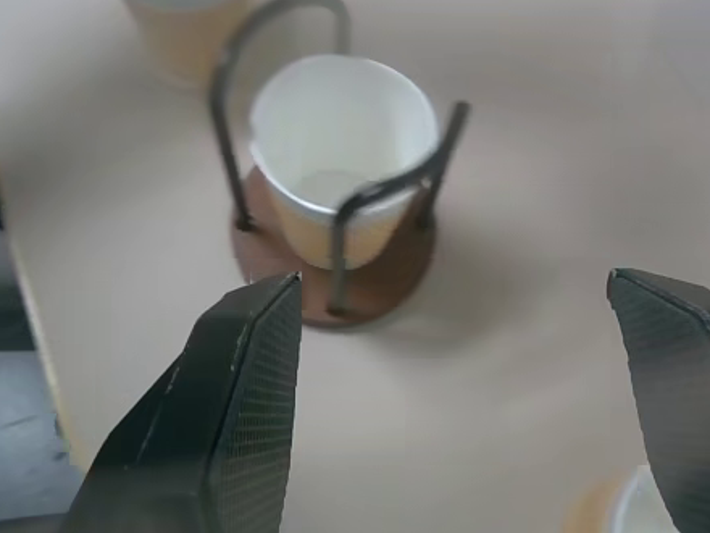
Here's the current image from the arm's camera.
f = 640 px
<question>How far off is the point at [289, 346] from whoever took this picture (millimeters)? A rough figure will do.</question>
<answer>94 millimeters</answer>
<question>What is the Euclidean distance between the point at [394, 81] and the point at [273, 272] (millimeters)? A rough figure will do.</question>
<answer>116 millimeters</answer>
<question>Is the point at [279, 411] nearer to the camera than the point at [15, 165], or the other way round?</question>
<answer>the point at [279, 411]</answer>
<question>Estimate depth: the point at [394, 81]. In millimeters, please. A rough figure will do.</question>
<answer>259 millimeters</answer>
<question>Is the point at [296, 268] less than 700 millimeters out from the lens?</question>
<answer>yep</answer>
